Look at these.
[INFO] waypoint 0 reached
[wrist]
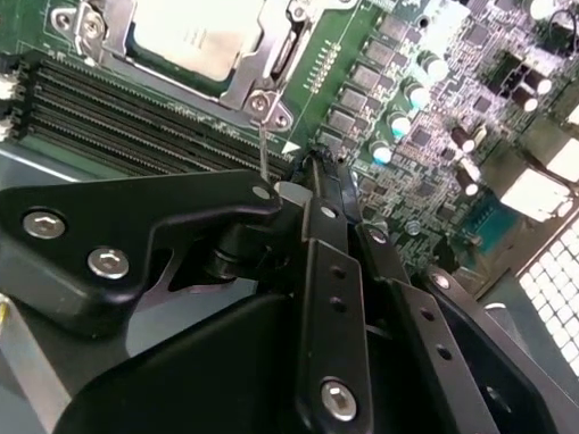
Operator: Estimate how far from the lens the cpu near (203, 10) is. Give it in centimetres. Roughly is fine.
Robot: 17 cm
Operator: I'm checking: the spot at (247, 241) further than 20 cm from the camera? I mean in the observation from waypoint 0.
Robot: no
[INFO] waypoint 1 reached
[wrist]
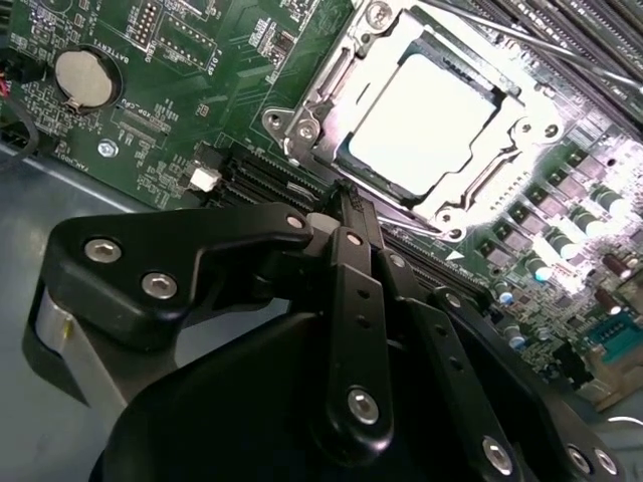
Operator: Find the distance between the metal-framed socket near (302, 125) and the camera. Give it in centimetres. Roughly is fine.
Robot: 15 cm
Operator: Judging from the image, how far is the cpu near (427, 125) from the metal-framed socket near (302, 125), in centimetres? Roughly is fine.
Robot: 5 cm
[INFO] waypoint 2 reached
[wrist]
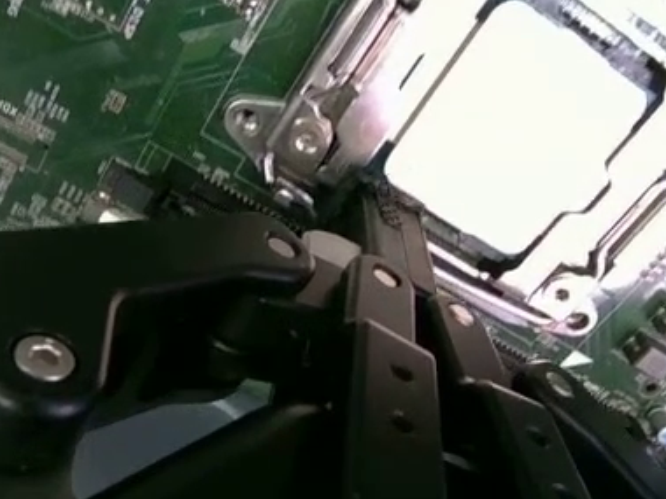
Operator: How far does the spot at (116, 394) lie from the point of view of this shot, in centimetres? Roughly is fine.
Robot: 10 cm
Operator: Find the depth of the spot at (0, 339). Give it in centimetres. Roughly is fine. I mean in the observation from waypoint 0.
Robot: 8 cm
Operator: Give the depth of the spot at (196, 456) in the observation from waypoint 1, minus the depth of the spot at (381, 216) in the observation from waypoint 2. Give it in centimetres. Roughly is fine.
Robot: -9 cm
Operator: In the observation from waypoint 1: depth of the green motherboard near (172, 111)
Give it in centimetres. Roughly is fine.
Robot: 16 cm
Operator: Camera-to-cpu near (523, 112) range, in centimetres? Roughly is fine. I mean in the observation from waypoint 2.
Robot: 14 cm
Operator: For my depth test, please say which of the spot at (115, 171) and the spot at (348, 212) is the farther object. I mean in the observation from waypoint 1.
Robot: the spot at (115, 171)
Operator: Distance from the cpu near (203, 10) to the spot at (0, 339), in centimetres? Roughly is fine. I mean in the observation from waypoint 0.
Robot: 13 cm
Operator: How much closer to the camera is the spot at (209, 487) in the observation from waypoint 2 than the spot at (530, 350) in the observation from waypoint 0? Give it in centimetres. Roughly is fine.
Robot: 10 cm
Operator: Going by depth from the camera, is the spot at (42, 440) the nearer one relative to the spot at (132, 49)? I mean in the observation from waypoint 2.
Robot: yes
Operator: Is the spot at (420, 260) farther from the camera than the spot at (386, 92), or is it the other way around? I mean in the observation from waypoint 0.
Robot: the spot at (420, 260)
